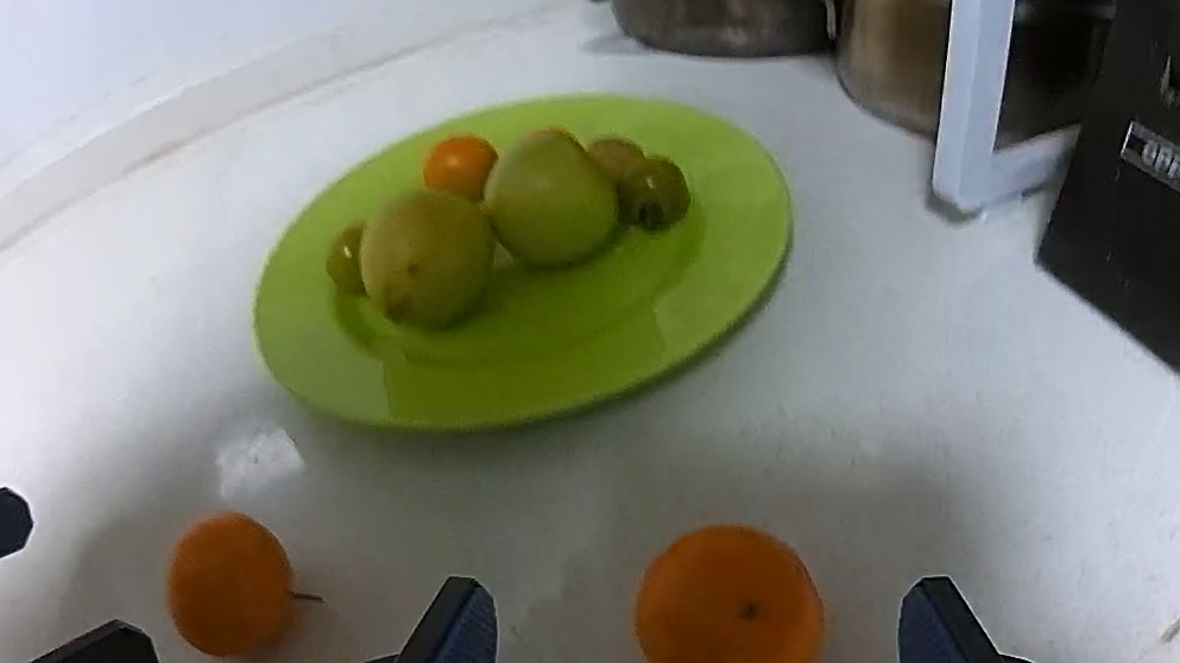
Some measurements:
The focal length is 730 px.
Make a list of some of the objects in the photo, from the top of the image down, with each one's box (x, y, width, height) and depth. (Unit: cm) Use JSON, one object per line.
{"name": "green oval plate", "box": [253, 95, 538, 335], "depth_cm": 24.5}
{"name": "small green fruit", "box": [587, 137, 58, 47], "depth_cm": 29.0}
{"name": "small green fruit", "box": [617, 157, 73, 75], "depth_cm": 27.5}
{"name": "small green fruit", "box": [360, 189, 134, 139], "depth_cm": 22.7}
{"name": "small green fruit", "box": [326, 222, 39, 74], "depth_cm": 26.1}

